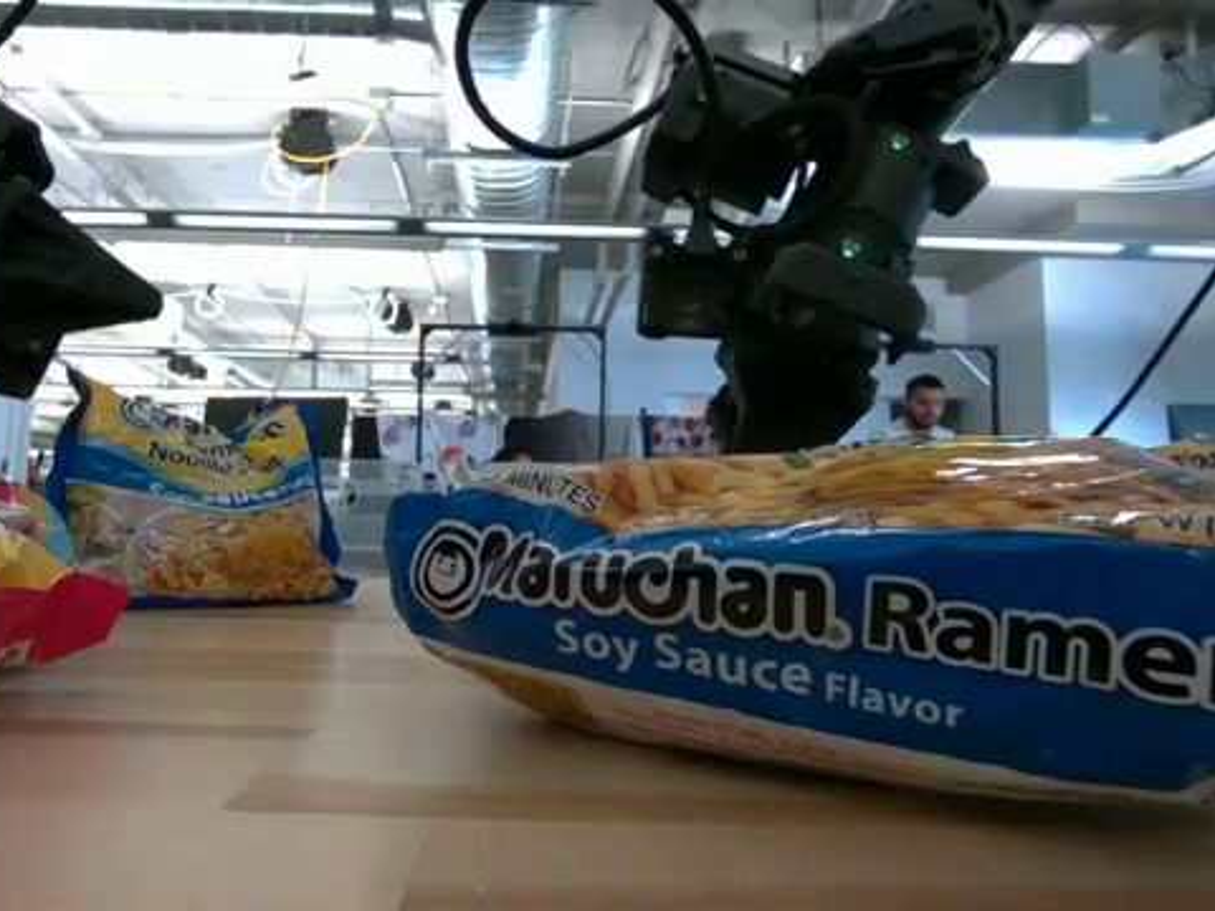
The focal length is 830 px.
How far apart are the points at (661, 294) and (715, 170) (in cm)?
7.0
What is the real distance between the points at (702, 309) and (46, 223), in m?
0.313
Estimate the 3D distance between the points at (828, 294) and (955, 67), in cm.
16.6
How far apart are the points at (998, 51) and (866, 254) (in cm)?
11.2
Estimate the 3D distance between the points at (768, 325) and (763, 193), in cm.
8.0
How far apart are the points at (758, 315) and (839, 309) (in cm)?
2.9
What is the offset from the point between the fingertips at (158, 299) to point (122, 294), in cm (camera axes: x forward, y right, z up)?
-1.2, -1.2, 0.0
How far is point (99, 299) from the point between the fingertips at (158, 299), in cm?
2.7
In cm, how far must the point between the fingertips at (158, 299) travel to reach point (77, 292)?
3.6
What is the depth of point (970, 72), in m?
0.369
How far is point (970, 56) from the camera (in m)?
0.368
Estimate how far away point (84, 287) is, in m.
0.396
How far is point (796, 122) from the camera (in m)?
0.374
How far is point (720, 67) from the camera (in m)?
0.400
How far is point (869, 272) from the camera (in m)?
0.292
